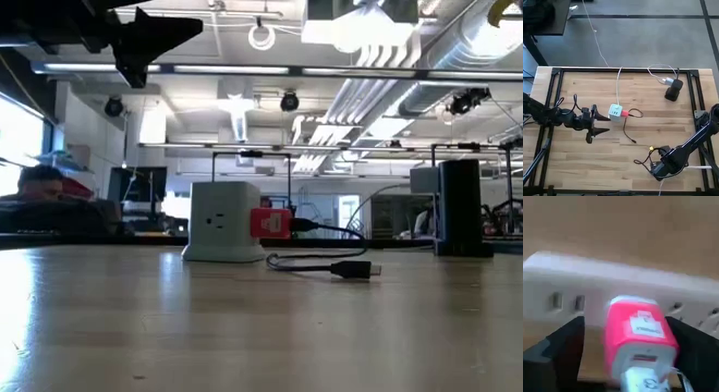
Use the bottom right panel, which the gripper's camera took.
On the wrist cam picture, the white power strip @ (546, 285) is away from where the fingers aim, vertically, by 1.0 inches up.
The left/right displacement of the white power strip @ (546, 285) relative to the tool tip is 1.9 inches to the left.
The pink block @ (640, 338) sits 2.8 inches from the camera.
